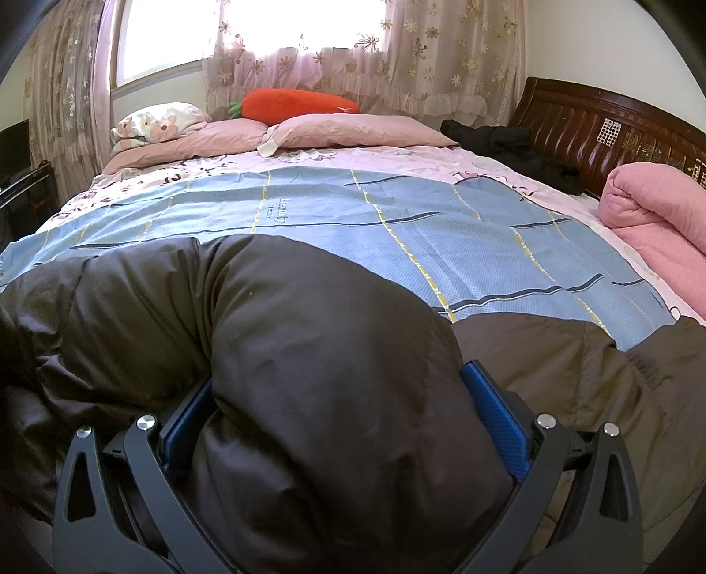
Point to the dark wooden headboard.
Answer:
(608,128)

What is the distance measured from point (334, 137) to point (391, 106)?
0.560m

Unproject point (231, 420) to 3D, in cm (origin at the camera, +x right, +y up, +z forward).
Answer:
(-3.6, -4.1, 7.1)

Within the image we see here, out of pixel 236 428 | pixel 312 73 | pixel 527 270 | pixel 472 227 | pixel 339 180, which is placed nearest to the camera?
pixel 236 428

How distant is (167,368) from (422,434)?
98 millimetres

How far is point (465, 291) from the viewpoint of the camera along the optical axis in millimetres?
216

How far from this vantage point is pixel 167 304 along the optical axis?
0.091 meters

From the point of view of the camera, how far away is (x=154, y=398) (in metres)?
0.086

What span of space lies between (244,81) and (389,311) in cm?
128.7

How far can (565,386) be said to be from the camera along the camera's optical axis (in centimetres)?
11.7

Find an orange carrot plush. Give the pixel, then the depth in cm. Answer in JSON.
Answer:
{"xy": [291, 105], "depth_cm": 89.0}

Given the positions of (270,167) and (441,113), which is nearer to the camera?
(270,167)

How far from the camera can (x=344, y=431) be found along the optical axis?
61mm

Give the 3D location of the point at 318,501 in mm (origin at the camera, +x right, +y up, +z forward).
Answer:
(-8, -54, 52)

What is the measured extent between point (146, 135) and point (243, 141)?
384 millimetres

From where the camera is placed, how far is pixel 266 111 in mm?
882

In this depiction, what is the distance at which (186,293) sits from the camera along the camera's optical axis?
0.314 ft

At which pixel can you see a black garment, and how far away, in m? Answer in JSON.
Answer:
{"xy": [512, 150], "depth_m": 0.709}

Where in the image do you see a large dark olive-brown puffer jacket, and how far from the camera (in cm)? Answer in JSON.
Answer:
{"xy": [132, 318], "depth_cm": 8.2}

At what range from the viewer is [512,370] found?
130mm

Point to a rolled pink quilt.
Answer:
[657,220]

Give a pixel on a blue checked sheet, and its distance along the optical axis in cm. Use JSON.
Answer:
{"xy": [354, 220], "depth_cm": 32.8}

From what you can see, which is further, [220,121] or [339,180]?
[220,121]
